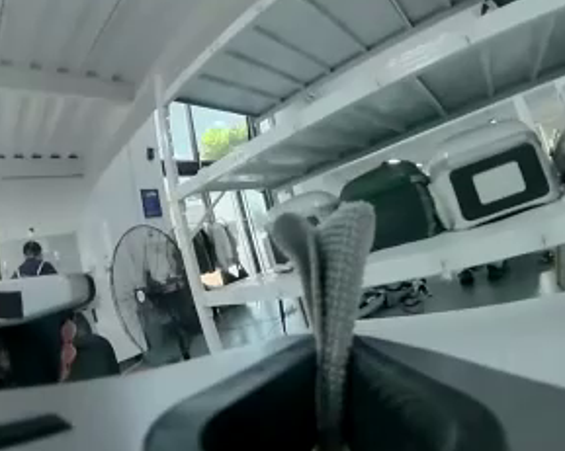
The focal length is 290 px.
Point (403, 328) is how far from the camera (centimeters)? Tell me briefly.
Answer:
The depth of point (403, 328) is 114.4 cm.
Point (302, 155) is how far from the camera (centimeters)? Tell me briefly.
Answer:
The depth of point (302, 155) is 115.3 cm.
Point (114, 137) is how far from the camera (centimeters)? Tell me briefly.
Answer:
The depth of point (114, 137) is 298.6 cm.
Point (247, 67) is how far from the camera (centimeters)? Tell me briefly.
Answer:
The depth of point (247, 67) is 113.4 cm.
